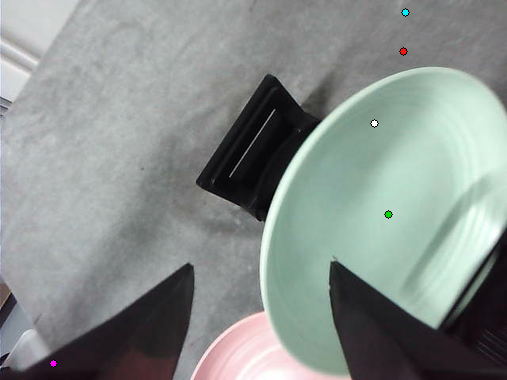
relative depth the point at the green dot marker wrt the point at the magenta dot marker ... 169 mm
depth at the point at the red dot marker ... 352 mm
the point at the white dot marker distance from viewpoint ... 206 mm
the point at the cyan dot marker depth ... 362 mm
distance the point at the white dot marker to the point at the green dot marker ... 67 mm
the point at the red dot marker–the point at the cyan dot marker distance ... 45 mm
